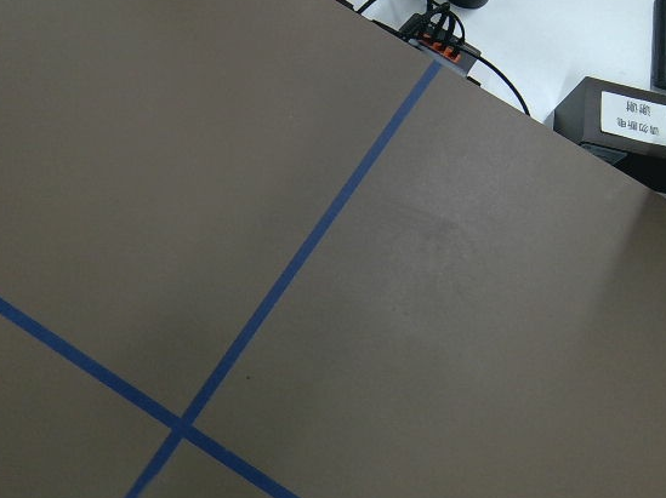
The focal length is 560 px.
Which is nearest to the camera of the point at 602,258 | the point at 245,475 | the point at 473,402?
the point at 245,475

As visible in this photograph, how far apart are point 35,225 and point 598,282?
1.567 feet

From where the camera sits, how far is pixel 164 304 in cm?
44.6

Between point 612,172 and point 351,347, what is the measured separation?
29.7 centimetres

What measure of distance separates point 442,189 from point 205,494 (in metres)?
0.314

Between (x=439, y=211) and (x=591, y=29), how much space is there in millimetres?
389

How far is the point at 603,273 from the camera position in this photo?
0.495 meters

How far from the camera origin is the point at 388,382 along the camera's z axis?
17.66 inches

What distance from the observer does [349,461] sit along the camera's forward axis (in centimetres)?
42.9

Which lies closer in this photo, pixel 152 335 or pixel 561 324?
pixel 152 335

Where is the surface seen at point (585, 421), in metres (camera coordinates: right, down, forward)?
(0.206, 0.140, 0.458)

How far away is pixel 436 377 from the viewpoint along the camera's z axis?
0.454 meters

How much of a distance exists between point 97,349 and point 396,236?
0.841 feet

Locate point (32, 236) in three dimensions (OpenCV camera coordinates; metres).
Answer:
(-0.241, -0.010, 0.448)

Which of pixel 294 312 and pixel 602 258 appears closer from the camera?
pixel 294 312

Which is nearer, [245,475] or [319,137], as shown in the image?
[245,475]

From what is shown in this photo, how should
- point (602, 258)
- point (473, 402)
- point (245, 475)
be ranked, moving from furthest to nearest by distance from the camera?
point (602, 258) → point (473, 402) → point (245, 475)

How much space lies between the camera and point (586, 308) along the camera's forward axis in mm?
484

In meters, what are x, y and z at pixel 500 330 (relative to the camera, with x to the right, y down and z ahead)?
(0.140, 0.068, 0.471)

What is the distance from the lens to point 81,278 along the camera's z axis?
444 millimetres

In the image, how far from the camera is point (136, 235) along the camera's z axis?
45.8cm

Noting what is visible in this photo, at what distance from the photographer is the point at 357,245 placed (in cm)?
47.7

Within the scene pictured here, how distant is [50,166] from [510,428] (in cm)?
43.4
